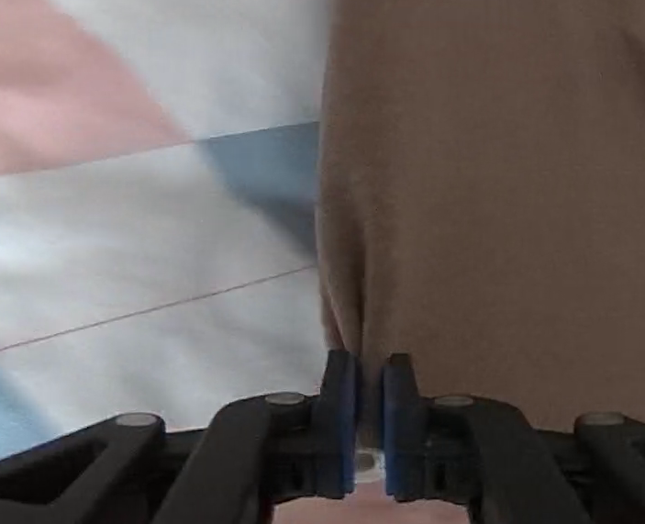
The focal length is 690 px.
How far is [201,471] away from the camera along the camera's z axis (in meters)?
0.08

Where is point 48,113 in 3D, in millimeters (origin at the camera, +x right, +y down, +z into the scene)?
(-97, -50, 223)

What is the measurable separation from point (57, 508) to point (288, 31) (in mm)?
240

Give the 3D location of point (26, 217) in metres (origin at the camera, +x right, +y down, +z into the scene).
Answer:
(-0.099, -0.013, 0.212)

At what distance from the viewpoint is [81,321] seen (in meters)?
0.21

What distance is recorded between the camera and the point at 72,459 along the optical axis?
0.281ft

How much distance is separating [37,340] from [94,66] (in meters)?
0.10

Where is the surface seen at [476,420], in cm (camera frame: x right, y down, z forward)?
(2.2, 2.4, 9.7)

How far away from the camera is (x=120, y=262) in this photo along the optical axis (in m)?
0.23

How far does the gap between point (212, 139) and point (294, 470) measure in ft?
0.57

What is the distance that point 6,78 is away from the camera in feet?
0.72

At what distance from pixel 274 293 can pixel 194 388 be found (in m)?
0.05

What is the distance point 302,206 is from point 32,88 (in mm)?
112

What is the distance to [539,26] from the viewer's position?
318 millimetres

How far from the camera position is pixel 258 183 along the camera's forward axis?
256mm

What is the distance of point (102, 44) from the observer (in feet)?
0.78

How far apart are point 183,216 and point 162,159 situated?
0.072 feet

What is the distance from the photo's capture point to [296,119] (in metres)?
0.27
